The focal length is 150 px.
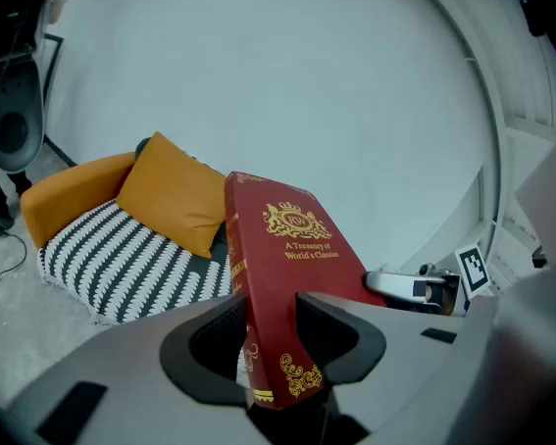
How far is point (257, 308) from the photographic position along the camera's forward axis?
0.366ft

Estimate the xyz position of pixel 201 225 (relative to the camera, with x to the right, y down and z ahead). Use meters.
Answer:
(-0.277, 0.012, 0.496)

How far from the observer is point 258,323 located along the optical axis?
0.106 metres

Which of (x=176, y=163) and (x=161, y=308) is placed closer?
(x=161, y=308)

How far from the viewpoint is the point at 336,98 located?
1.606 feet

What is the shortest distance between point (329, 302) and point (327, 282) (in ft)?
0.182

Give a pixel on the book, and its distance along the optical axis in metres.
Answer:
(283,258), 0.144 metres

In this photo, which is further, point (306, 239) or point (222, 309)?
point (306, 239)

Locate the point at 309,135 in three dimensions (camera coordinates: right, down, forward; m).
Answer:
(0.134, -0.363, 0.564)

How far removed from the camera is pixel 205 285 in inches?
18.75

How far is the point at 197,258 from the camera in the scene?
521 millimetres

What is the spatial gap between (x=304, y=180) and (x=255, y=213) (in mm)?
533

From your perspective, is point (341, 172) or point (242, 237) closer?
point (242, 237)

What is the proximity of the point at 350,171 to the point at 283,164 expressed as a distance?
0.307 m

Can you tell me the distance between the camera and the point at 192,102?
46.4cm

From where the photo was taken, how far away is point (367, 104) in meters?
0.487

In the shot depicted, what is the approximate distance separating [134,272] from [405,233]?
1338mm

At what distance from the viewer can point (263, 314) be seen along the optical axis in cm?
11.1
